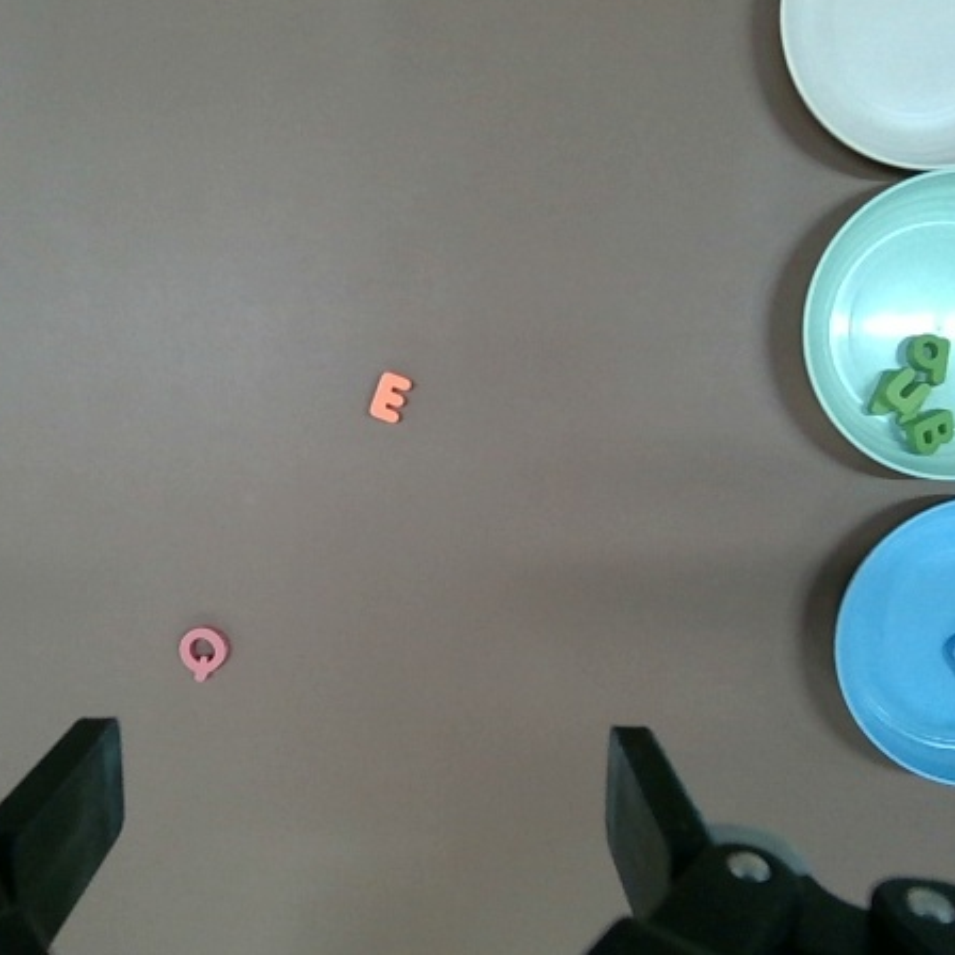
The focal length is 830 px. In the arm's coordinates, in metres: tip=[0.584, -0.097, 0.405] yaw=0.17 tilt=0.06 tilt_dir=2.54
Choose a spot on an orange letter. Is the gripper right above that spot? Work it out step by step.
Orange letter: at (395, 384)
Going straight down, the gripper lands at: (428, 514)
Gap right in the picture ≈ -0.020 m
Gap up in the picture ≈ 0.089 m
Picture right, in the arm's axes = (cos(yaw), sin(yaw)) = (cos(0.17), sin(0.17)) = (0.986, 0.169)
Picture up, in the arm's axes = (-sin(yaw), cos(yaw)) = (-0.169, 0.986)
Move = gap right × picture right + gap up × picture up = -0.020 × (0.986, 0.169) + 0.089 × (-0.169, 0.986) = (-0.035, 0.084) m
New position = tip + move = (0.584, -0.097) + (-0.035, 0.084) = (0.549, -0.013) m
Length of the move = √((-0.035)² + 0.084²) = 0.091 m
Lined up (within 0.02 m)? 0.091 ≥ 0.02, so no
